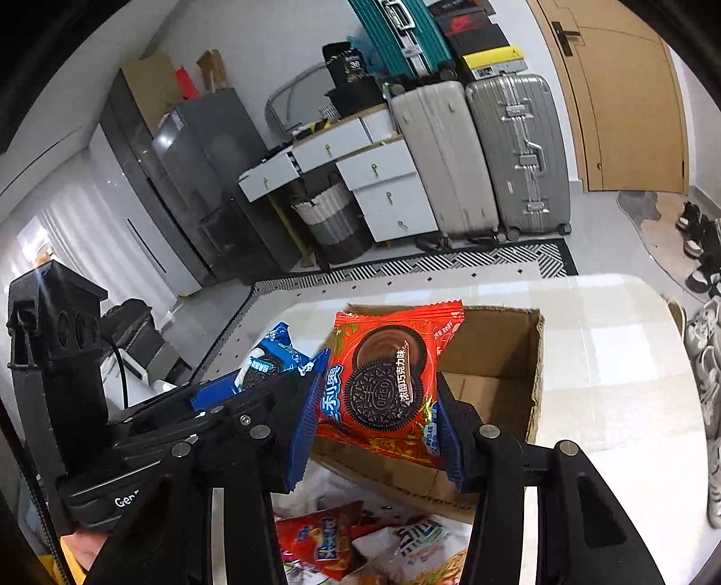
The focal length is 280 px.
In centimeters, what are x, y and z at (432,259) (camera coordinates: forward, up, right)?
(146.8, 28.9, 32.2)

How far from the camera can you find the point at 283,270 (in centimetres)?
213.7

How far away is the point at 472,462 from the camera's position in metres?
0.066

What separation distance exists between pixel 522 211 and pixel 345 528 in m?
1.432

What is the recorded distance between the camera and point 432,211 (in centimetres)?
139.7

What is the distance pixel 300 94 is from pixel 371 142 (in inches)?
37.00

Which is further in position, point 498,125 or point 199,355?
point 199,355

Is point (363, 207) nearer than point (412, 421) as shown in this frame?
No

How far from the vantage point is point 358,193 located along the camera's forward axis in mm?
1473

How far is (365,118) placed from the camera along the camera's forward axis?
44.43 inches

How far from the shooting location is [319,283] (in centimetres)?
183.0

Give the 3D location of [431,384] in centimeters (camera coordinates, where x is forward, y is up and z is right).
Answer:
(9.8, -2.7, 2.1)

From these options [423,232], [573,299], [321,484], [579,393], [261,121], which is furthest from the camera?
[261,121]

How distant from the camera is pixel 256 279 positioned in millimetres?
2361

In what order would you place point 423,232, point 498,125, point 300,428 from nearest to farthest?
point 300,428 → point 498,125 → point 423,232

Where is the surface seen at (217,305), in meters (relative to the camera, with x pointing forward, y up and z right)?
(2.505, 0.076, -1.586)

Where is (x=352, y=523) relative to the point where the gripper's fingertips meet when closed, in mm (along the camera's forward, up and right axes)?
(74, -161, -21)

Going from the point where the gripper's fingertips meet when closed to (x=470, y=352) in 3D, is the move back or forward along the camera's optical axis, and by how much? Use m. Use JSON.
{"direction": "forward", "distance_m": 0.150}

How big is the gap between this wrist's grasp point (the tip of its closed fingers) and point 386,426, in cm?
3.6

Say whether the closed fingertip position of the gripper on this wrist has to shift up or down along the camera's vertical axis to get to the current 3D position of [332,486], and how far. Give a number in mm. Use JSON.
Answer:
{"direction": "down", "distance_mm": 165}

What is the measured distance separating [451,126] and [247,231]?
164.6cm

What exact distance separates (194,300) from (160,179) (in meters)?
1.693

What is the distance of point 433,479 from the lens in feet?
0.776

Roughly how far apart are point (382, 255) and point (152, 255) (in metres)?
3.156

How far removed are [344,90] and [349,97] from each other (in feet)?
0.147

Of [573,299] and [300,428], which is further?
[573,299]

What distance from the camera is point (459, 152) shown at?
1.088m
